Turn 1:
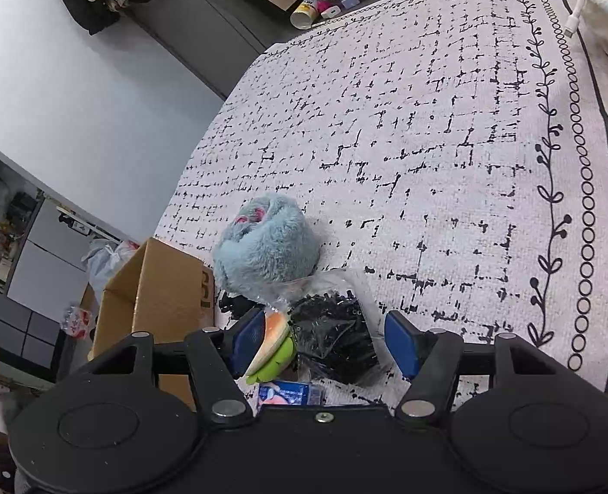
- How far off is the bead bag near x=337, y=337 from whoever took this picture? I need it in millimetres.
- About 176 millimeters.
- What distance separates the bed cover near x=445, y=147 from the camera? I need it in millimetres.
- About 224 millimeters.
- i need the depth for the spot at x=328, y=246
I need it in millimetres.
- About 272 millimeters.
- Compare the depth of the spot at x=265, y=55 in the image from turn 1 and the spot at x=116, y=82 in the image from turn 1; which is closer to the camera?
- The spot at x=265, y=55 in the image from turn 1.
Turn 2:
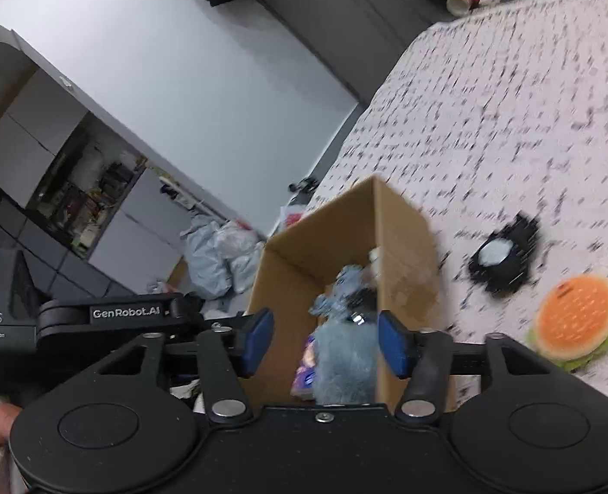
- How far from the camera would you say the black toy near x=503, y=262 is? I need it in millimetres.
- About 200 millimeters.
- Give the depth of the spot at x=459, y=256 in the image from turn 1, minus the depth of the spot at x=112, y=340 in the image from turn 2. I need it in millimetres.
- 63 millimeters.
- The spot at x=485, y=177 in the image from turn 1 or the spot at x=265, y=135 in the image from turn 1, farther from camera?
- The spot at x=265, y=135 in the image from turn 1.
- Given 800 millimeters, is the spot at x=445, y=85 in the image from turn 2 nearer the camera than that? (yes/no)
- Yes.
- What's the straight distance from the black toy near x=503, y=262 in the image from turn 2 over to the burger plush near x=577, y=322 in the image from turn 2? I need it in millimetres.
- About 84 millimeters.
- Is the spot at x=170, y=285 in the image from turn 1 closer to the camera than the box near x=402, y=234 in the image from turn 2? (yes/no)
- No.
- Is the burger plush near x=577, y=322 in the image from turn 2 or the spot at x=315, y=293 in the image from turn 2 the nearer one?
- The burger plush near x=577, y=322 in the image from turn 2.
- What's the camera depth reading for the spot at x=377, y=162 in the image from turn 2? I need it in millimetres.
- About 437 millimeters.
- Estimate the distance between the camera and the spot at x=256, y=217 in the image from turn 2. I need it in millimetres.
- About 1437 millimeters.
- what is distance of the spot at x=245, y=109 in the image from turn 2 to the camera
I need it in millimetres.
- About 1330 millimeters.
